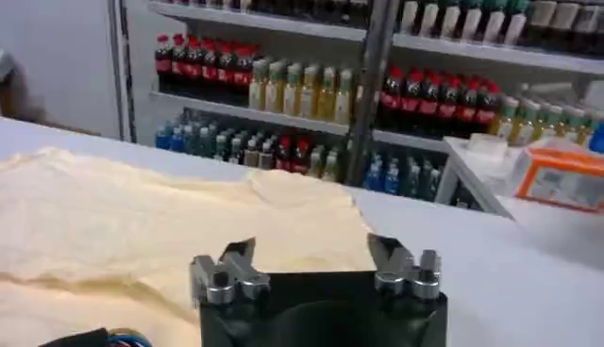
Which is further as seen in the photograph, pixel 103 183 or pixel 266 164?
pixel 266 164

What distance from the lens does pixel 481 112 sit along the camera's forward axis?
1170 millimetres

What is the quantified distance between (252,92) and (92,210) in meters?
0.996

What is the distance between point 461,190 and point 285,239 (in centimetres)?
107.8

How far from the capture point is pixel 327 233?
1.359 ft

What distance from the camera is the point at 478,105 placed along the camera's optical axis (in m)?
1.174

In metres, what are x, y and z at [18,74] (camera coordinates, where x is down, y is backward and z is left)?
(-0.743, -2.182, 2.024)

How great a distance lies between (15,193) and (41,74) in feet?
7.856

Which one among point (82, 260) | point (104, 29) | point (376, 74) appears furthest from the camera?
point (104, 29)

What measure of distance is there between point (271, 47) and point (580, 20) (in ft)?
3.914

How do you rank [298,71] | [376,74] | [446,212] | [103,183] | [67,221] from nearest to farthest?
[67,221]
[103,183]
[446,212]
[376,74]
[298,71]

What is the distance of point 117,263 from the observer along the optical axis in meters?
0.313

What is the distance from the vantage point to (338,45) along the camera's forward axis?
4.819 ft

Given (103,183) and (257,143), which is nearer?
(103,183)

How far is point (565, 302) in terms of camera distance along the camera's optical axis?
35.1 centimetres

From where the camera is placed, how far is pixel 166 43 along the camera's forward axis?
4.321ft

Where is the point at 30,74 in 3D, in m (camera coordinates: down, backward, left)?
(-0.731, -2.165, 1.925)

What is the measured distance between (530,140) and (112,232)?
136.4 centimetres

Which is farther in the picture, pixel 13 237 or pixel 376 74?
pixel 376 74

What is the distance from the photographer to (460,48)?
1.121m

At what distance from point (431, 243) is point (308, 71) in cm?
99.1

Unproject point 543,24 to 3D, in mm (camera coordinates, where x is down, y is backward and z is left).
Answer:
(-535, -1064, -817)

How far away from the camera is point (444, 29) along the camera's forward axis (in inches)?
44.44
